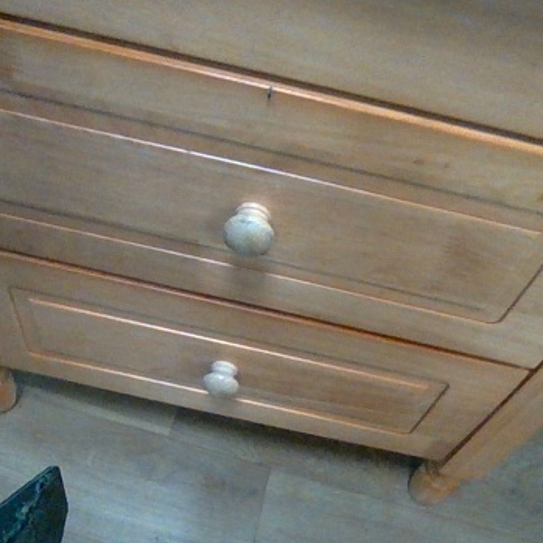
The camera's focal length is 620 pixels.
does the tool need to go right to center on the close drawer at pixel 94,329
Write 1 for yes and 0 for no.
0
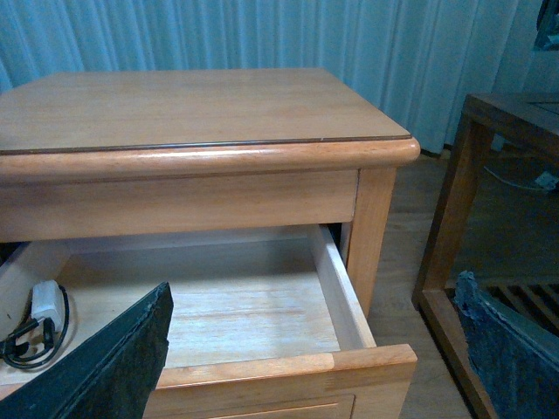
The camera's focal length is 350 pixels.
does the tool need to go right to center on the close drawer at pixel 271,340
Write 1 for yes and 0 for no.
0
